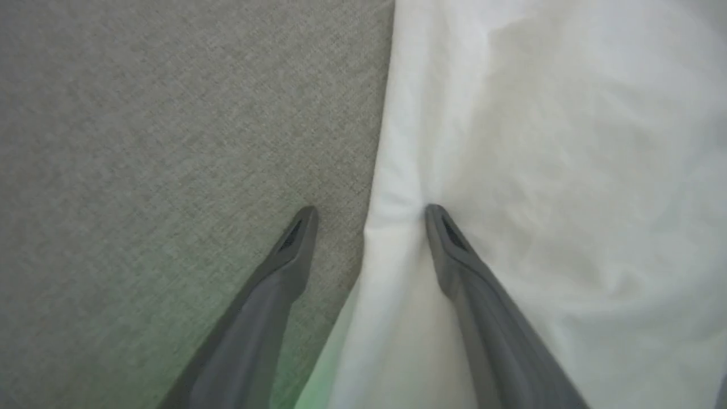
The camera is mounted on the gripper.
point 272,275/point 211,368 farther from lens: Point 272,275.
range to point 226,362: 5 cm.
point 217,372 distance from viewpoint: 5 cm.
